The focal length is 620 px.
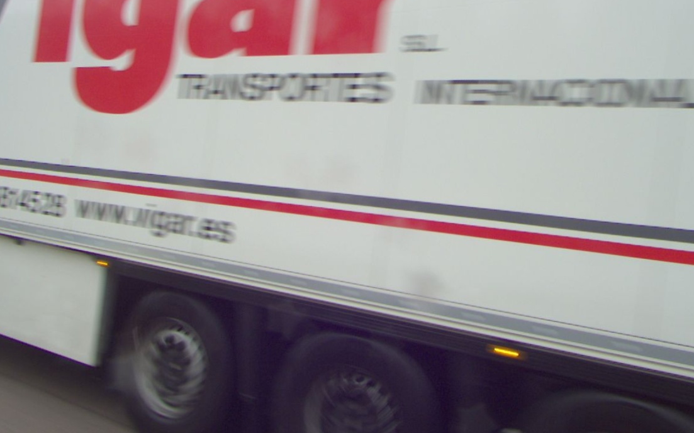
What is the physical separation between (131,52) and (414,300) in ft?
8.21

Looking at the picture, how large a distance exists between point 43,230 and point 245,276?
1852 mm

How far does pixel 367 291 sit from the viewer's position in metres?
3.06

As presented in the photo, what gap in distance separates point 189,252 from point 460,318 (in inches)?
67.7

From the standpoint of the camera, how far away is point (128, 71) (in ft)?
13.3

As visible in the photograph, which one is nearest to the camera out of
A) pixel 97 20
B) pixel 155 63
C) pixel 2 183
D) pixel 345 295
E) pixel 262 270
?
pixel 345 295

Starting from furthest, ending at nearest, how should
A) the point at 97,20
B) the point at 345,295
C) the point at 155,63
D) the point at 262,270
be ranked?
the point at 97,20, the point at 155,63, the point at 262,270, the point at 345,295

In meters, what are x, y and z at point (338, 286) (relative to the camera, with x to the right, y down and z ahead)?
(-0.05, 0.34, 3.13)

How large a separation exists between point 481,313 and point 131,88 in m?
2.66

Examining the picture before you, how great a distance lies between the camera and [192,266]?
3.62m

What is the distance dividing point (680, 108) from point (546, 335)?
1018 millimetres

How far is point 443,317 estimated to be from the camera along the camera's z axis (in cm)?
281

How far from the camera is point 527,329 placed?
8.51 ft

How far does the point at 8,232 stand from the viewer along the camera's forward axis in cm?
453

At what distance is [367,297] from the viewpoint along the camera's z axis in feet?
9.91

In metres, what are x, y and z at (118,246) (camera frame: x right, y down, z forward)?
(-1.45, 0.19, 3.95)

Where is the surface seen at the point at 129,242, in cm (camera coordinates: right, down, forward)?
(-136, 16, 391)

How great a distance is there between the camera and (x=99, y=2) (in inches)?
167

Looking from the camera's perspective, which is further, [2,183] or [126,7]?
[2,183]

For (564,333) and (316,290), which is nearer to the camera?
(564,333)

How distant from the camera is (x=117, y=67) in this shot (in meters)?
4.10

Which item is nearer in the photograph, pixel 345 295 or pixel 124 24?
pixel 345 295

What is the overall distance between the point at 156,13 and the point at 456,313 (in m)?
2.65
